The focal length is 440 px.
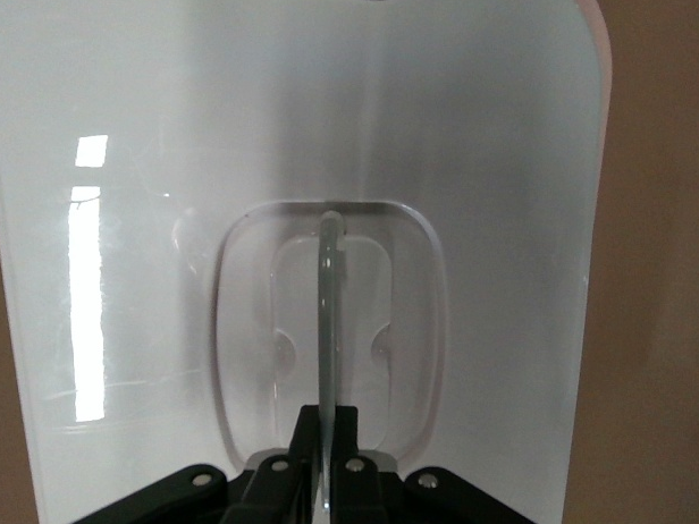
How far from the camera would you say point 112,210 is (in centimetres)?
15.6

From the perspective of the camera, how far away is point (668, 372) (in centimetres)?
40.8

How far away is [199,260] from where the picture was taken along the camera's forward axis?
16.4cm

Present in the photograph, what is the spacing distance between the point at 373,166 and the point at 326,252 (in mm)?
38

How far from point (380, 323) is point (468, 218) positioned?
0.056 m

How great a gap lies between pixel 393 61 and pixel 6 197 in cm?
14.2

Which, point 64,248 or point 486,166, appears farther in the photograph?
point 486,166

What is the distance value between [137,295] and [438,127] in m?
0.130

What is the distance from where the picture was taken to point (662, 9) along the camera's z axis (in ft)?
1.135

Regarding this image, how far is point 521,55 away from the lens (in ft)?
0.554

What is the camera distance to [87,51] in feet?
0.471

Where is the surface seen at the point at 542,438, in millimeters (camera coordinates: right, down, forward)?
(90, 82, 201)

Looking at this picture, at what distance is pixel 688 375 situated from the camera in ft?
1.354

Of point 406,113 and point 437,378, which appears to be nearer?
point 406,113

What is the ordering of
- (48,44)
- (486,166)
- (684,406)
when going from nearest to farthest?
(48,44) → (486,166) → (684,406)

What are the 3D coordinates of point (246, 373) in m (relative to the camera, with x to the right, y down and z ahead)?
(-0.040, 0.043, 0.170)

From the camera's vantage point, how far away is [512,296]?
0.188 meters
